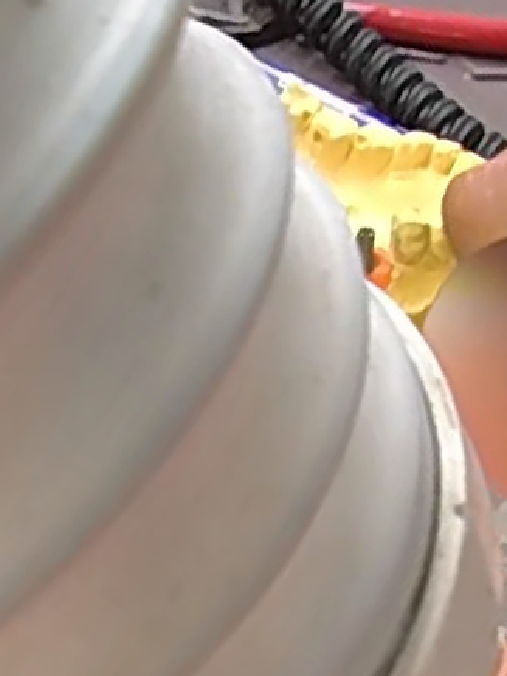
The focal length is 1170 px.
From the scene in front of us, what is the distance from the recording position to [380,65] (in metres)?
0.314

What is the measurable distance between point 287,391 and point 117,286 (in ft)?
0.050

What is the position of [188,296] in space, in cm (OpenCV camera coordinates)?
(-0.3, -0.2, 5.8)

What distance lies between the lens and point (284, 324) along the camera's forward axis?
69 millimetres

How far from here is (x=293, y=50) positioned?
0.334 metres

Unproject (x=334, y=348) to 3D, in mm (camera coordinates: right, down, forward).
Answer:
(5, 1, 70)

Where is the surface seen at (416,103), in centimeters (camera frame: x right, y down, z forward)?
(4.3, -6.2, 30.7)

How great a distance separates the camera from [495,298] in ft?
0.432

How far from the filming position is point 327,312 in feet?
0.235

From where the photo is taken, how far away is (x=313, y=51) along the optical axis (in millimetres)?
330

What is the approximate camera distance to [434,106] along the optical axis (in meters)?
0.304

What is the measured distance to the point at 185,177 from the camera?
6.0 centimetres

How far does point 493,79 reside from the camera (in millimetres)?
333
